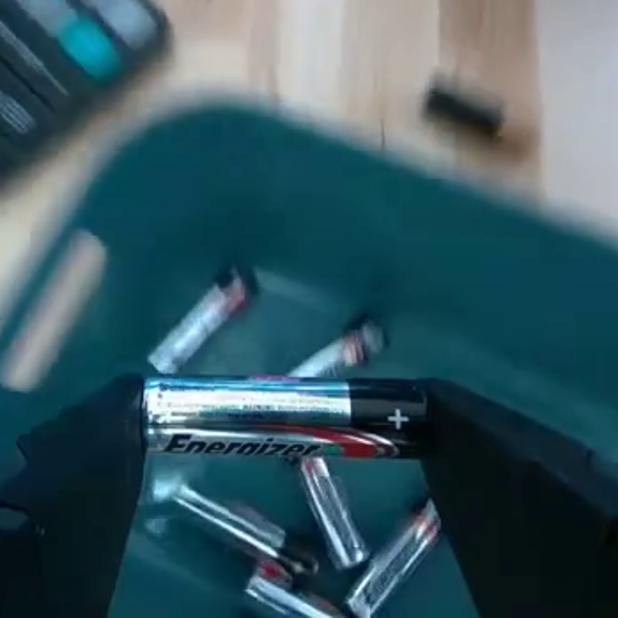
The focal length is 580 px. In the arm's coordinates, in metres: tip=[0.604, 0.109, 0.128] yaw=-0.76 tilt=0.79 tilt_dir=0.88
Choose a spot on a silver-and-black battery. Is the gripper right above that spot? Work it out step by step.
Silver-and-black battery: pixel (284, 420)
Going straight down, the gripper lands at: (286, 404)
Error right in the picture ≈ -0.001 m
Error up in the picture ≈ -0.006 m
Picture right, in the arm's axes = (cos(yaw), sin(yaw)) = (cos(-0.76), sin(-0.76)) = (0.725, -0.689)
Picture up, in the arm's axes = (-sin(yaw), cos(yaw)) = (0.689, 0.725)
Move = error right × picture right + error up × picture up = -0.001 × (0.725, -0.689) + (-0.006) × (0.689, 0.725) = (-0.005, -0.004) m
Goal = tip + move = (0.604, 0.109) + (-0.005, -0.004) = (0.599, 0.105) m
Distance to move = √((-0.005)² + (-0.004)²) = 0.006 m
Lined up (within 0.02 m)? 0.006 < 0.02, so yes
